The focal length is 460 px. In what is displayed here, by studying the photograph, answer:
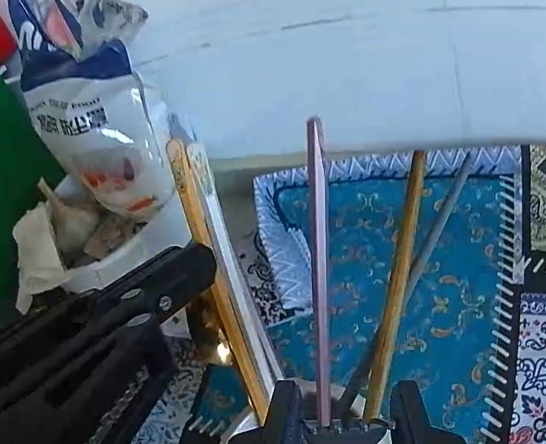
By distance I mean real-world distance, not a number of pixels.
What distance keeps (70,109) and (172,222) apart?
4.78 inches

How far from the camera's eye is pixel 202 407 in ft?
1.098

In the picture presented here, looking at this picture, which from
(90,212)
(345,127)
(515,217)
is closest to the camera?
(515,217)

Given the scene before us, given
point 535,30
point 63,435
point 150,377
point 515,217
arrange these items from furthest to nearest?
point 515,217
point 535,30
point 150,377
point 63,435

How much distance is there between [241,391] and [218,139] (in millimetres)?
243

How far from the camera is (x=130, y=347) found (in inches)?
4.30

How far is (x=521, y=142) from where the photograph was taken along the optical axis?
32.4 cm

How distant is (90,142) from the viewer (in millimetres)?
326

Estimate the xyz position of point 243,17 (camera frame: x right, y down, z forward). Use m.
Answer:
(-0.027, -0.162, 0.337)

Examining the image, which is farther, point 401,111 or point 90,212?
point 90,212

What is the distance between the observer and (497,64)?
28.6 cm

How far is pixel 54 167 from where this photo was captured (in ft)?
1.517

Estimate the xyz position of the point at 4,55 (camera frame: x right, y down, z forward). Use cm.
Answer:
(-30.0, -19.1, 42.0)

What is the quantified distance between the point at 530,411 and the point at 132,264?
0.300 metres

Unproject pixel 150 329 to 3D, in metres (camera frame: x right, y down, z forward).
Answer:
(-0.033, 0.028, 0.117)

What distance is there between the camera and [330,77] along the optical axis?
0.352m

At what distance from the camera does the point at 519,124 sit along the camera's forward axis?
1.027 ft

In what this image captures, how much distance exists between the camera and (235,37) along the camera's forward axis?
355mm

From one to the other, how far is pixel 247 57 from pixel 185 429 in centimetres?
30.2

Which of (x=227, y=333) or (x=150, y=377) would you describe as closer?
(x=150, y=377)

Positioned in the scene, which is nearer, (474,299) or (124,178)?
(474,299)

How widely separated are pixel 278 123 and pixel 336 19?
0.396 ft

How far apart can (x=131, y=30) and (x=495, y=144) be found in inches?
11.40
